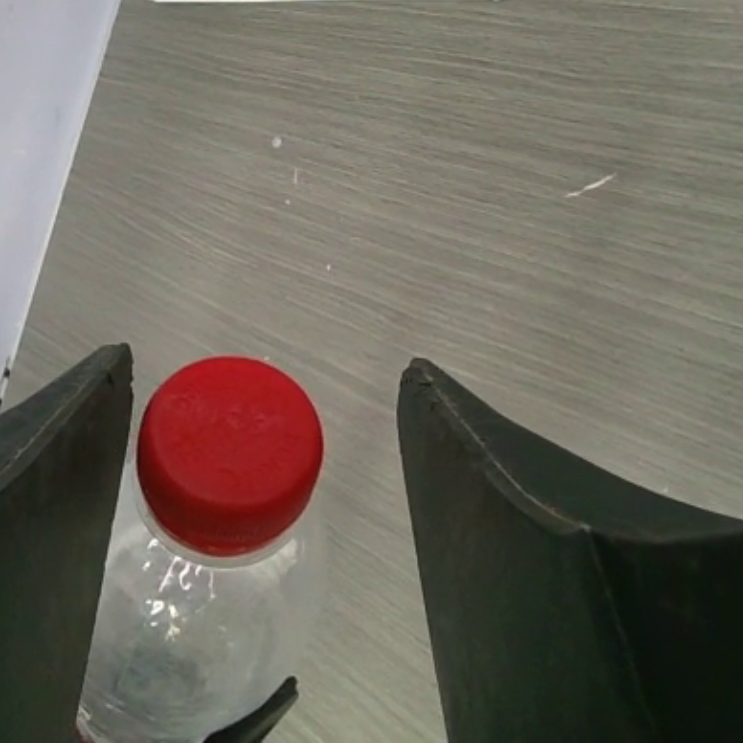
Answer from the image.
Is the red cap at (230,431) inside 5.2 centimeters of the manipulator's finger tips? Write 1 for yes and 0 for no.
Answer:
1
